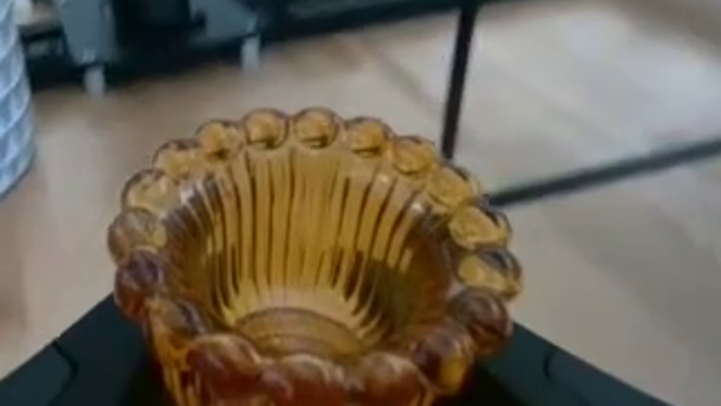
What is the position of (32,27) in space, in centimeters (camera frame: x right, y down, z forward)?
(-22.9, -12.3, 46.9)

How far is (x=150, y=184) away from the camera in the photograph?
8.3cm

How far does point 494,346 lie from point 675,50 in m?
0.49

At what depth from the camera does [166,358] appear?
0.231 ft

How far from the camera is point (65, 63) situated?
1.420 feet

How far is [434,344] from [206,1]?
1.514 feet

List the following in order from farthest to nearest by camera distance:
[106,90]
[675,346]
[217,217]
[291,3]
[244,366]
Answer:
[291,3] → [106,90] → [675,346] → [217,217] → [244,366]

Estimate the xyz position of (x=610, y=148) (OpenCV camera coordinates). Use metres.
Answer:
(0.128, -0.030, 0.412)

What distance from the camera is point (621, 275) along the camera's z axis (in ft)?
1.09

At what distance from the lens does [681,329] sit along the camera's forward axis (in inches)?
12.24

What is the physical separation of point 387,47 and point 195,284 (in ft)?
1.41

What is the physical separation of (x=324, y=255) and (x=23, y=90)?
1.029 feet

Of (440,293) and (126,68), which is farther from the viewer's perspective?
(126,68)

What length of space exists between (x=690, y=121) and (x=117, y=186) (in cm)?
31.7

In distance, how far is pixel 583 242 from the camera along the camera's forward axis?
35.0cm

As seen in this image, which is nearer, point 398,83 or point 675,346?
point 675,346

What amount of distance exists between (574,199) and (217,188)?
31.0 cm

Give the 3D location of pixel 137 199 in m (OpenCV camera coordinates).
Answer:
(-0.026, 0.000, 0.081)

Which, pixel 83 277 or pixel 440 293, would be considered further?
pixel 83 277

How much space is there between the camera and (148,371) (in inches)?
2.76

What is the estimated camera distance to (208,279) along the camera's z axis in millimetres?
92

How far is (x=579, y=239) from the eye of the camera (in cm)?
35.0

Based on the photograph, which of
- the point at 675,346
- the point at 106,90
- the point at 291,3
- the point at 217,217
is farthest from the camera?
the point at 291,3
